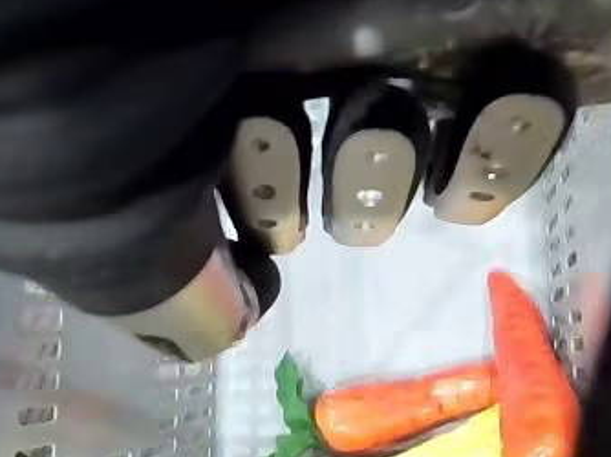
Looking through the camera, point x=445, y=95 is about 85 mm away.
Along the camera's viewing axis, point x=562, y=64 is 80 mm out.
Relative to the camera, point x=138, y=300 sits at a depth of 74 mm.
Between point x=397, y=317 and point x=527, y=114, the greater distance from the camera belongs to point x=397, y=317.
